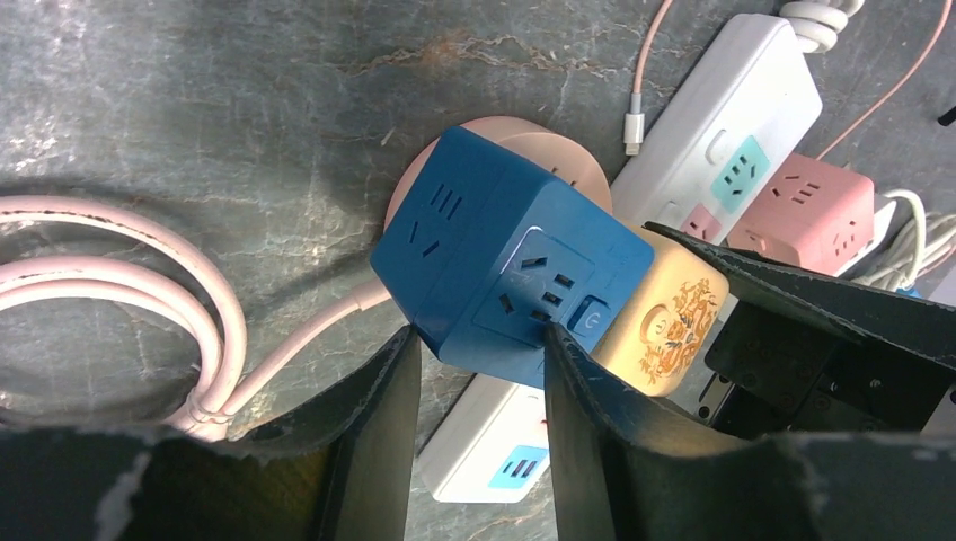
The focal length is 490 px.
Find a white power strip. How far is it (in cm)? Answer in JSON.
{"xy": [738, 117], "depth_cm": 23.6}
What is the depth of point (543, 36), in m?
0.197
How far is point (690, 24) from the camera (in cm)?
23.1
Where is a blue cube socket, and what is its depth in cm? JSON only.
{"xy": [503, 256], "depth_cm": 12.6}
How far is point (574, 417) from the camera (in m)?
0.089
